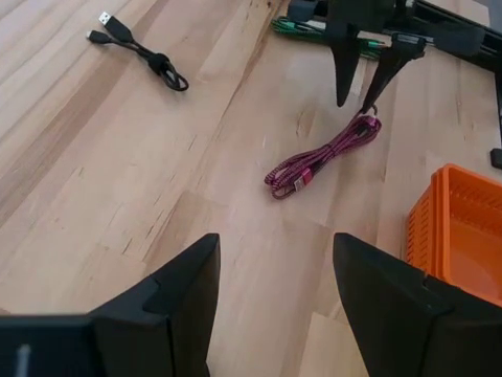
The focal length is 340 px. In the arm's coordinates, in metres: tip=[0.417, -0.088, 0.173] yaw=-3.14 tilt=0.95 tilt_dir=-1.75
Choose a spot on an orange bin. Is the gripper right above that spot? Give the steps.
Orange bin: at (493, 241)
Where the gripper would land: (207, 340)
Error right in the image ≈ 0.271 m
Error up in the image ≈ 0.096 m
Image right, in the arm's axes = (cos(yaw), sin(yaw)) = (cos(-3.14), sin(-3.14)) = (-1.000, -0.002)
Image up, in the arm's axes = (-sin(yaw), cos(yaw)) = (0.002, -1.000)
Move = error right · image right + error up · image up = 0.271 · (-1.000, -0.002) + 0.096 · (0.002, -1.000) = (-0.271, -0.097) m
Goal = tip + move = (0.417, -0.088) + (-0.271, -0.097) = (0.146, -0.185) m
Distance to move = √((-0.271)² + (-0.097)²) = 0.288 m
Lined up (within 0.02 m)? 0.288 ≥ 0.02, so no
